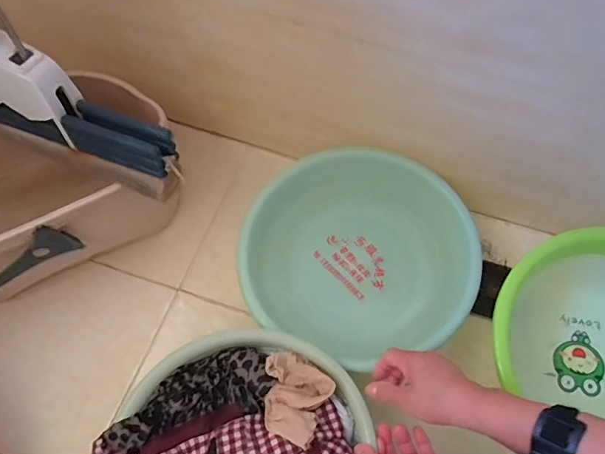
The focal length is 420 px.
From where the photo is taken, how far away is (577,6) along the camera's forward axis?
1.357 feet

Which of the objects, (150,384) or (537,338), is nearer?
(150,384)

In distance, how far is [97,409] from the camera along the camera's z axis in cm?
64.1

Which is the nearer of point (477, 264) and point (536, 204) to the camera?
point (477, 264)

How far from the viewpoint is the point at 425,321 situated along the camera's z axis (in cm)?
61.9

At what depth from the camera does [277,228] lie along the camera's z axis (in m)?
0.674

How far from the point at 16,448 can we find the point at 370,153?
0.674 m

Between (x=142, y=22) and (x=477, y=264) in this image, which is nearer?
(x=477, y=264)

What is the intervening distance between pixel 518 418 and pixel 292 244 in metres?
0.418

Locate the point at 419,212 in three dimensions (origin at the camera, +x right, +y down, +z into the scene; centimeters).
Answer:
(19.1, -2.1, 67.5)

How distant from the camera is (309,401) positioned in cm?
49.2

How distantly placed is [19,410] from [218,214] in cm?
41.5

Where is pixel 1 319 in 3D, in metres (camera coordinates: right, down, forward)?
(-0.461, 0.146, 0.689)

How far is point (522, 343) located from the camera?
64.3 cm

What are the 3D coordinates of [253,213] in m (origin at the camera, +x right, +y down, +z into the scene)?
(-0.070, -0.017, 0.653)

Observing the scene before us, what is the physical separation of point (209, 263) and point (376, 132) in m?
0.346

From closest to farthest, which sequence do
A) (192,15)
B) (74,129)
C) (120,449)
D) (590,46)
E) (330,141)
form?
(590,46)
(120,449)
(74,129)
(192,15)
(330,141)

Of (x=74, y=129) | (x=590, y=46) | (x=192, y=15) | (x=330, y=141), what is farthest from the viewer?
(x=330, y=141)

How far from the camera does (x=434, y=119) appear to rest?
23.93 inches

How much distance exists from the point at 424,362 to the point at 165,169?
0.387m

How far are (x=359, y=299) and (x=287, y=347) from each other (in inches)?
6.81

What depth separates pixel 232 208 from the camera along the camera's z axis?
77.1 cm

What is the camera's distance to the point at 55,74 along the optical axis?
533 mm
